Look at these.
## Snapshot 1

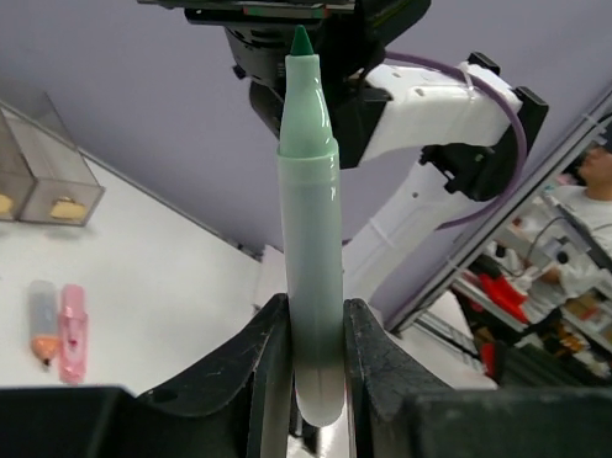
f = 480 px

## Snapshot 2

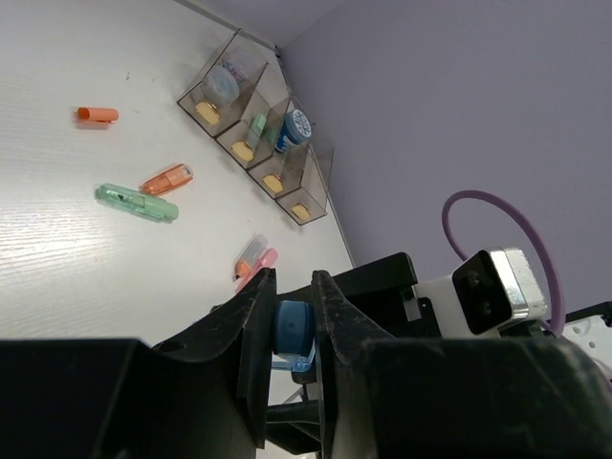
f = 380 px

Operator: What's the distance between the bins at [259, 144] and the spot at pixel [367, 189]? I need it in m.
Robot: Roughly 0.359 metres.
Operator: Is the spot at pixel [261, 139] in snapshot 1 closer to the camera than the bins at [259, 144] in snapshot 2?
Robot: No.
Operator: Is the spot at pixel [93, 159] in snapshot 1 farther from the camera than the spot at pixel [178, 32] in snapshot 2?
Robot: Yes.
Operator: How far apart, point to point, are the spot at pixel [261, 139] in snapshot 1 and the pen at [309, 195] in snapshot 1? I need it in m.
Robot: Roughly 0.712 metres.
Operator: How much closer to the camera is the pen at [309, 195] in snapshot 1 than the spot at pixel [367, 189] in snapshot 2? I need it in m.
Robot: 0.785 metres.
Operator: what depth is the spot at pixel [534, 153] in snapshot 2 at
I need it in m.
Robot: Roughly 0.702 metres.
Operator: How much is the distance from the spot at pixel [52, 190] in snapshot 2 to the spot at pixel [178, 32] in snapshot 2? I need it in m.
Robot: Roughly 0.393 metres.
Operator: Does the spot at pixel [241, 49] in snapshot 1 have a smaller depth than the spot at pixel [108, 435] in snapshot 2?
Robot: No.
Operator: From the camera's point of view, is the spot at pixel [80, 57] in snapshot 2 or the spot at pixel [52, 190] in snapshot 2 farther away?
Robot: The spot at pixel [80, 57] in snapshot 2.
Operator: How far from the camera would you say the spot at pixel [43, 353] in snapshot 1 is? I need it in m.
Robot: Roughly 0.449 metres.
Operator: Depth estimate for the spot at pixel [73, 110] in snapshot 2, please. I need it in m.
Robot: Roughly 0.426 metres.
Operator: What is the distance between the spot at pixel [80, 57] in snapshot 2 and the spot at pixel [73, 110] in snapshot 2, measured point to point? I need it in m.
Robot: Roughly 0.082 metres.
